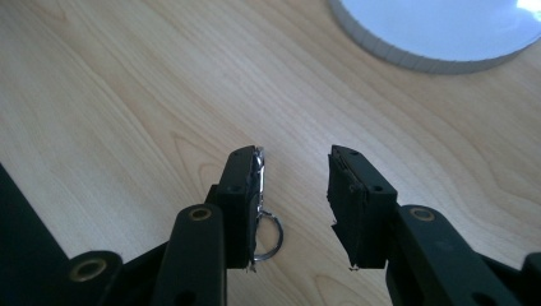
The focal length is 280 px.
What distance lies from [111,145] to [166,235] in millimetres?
74

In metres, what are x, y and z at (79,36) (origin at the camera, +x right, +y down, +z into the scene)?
(-0.149, -0.092, 0.216)

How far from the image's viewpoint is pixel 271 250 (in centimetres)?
16.8

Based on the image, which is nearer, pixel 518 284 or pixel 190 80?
pixel 518 284

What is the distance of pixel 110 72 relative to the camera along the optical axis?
0.21 meters

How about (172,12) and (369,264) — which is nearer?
(369,264)

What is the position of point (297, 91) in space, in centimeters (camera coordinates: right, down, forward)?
(2.0, -4.4, 19.5)

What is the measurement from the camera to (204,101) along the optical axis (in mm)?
196

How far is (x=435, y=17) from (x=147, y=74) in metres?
0.21

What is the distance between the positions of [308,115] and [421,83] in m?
0.08

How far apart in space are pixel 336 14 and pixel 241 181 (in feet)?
0.59

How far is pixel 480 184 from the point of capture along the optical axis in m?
0.17

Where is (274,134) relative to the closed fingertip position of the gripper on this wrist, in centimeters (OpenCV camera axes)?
(-0.5, -2.1, 7.5)

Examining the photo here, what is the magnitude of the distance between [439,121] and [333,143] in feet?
0.24

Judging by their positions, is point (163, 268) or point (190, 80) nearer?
point (163, 268)

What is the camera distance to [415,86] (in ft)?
0.63

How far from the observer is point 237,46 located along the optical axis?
207mm

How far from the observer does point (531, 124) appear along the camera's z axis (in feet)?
0.59

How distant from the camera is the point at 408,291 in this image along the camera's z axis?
6.5cm

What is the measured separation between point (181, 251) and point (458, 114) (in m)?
0.20

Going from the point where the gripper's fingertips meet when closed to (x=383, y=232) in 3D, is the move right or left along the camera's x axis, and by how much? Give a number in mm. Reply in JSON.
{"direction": "right", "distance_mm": 23}

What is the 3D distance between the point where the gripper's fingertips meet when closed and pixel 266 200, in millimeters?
68

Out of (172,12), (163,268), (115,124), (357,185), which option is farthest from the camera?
(172,12)

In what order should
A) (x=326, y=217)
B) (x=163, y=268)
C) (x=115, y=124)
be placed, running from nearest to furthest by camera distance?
(x=163, y=268), (x=326, y=217), (x=115, y=124)

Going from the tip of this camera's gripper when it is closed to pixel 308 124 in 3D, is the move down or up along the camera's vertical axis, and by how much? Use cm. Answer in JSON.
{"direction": "up", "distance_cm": 2.8}

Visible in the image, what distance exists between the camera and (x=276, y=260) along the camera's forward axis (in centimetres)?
16.7

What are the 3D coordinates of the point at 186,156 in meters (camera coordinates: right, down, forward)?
(-0.055, 0.002, 0.187)
